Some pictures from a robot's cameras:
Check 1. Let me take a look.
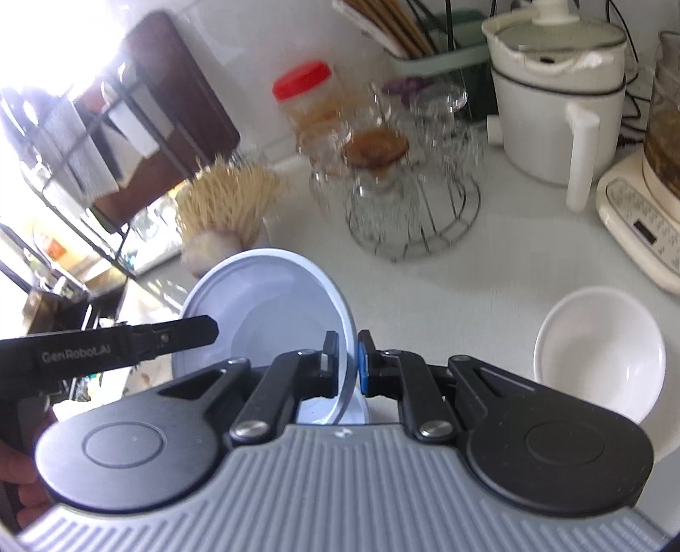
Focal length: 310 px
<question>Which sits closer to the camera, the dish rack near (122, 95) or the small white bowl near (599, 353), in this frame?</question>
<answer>small white bowl</answer>
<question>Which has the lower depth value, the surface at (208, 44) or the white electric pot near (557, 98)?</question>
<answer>white electric pot near (557, 98)</answer>
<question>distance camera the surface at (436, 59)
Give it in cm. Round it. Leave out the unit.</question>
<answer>32</answer>
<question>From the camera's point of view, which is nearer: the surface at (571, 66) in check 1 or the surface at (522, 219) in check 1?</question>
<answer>surface at (571, 66) in check 1</answer>
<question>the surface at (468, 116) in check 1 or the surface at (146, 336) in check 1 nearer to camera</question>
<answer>surface at (146, 336) in check 1</answer>
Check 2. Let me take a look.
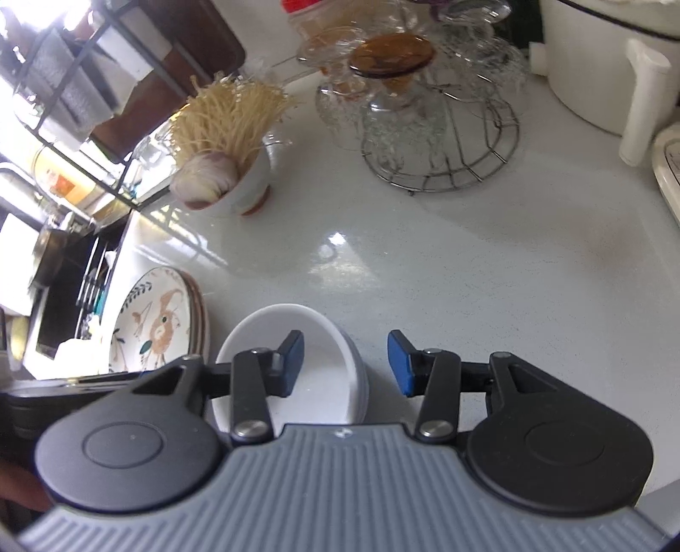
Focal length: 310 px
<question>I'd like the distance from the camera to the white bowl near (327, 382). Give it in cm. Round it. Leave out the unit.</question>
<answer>22</answer>
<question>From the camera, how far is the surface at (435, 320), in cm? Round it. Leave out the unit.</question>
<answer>22</answer>
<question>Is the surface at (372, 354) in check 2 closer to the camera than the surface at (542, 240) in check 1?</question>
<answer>Yes</answer>
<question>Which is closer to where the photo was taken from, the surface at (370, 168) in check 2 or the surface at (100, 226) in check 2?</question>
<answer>surface at (370, 168) in check 2</answer>
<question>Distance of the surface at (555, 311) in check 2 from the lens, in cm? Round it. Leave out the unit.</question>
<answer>18</answer>
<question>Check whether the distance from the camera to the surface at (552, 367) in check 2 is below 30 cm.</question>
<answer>Yes</answer>
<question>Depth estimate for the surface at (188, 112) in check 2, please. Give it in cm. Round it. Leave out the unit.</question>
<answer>30</answer>
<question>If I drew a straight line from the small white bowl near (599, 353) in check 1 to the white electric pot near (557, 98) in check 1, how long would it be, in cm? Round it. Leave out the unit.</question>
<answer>23</answer>
